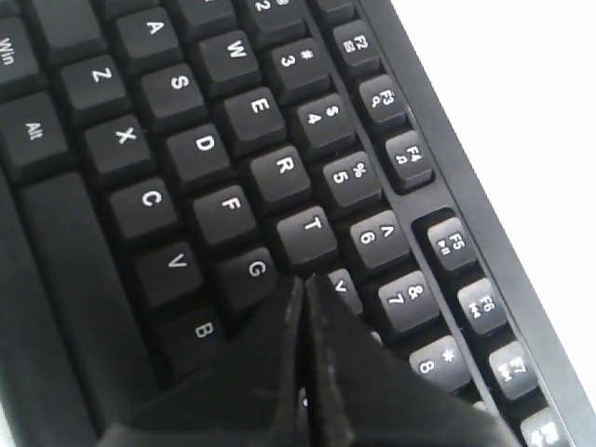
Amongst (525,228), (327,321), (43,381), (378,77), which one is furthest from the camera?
(525,228)

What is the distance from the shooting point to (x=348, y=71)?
13.9 centimetres

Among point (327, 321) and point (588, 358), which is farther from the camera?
point (588, 358)

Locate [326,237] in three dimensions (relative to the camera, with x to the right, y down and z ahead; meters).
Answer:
(0.008, 0.009, 0.128)

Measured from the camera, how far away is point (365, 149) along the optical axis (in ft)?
0.451

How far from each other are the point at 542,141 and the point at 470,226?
0.059 meters

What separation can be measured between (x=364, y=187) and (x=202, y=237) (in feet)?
0.157

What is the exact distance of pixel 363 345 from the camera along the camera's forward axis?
8.0 centimetres

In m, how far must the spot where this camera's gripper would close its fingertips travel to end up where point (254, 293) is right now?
0.016

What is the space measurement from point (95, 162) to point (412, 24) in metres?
0.121

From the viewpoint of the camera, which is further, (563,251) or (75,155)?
(563,251)

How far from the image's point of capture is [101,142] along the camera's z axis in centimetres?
12.5

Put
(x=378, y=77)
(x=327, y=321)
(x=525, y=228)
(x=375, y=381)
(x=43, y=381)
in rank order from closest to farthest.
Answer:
1. (x=375, y=381)
2. (x=327, y=321)
3. (x=43, y=381)
4. (x=378, y=77)
5. (x=525, y=228)

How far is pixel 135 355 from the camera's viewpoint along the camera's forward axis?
116 mm

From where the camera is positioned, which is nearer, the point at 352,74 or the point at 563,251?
the point at 352,74

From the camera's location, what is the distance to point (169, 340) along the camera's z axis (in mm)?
117

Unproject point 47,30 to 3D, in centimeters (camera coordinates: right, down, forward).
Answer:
(-6.9, -4.8, 12.8)

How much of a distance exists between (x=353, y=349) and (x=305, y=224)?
0.054m

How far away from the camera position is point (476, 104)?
6.66 inches

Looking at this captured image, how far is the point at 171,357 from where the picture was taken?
117 mm

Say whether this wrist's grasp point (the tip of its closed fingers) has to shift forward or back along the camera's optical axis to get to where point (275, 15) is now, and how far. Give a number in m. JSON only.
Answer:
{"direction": "forward", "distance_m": 0.019}

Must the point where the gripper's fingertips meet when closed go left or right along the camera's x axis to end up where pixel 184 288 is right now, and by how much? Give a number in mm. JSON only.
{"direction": "left", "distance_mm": 31}

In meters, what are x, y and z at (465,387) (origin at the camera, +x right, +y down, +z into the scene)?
(0.046, 0.050, 0.127)

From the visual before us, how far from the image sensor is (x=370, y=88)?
0.138 meters

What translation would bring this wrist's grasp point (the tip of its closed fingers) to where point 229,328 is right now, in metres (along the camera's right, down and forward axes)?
(-0.019, -0.001, 0.001)

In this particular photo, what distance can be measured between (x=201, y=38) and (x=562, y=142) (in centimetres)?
13.4

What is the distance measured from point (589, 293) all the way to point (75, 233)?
0.167 meters
